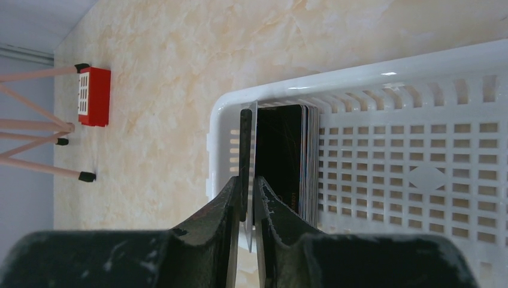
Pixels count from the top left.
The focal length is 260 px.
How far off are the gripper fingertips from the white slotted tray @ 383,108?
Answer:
The gap from the gripper tips to the white slotted tray @ 383,108 is around 90 millimeters.
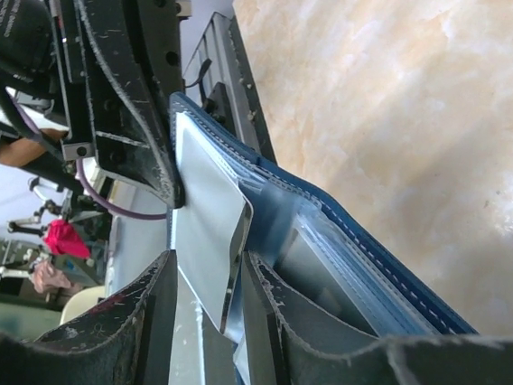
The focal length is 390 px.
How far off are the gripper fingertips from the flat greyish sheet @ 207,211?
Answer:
The gap from the gripper tips to the flat greyish sheet @ 207,211 is around 22 millimeters.
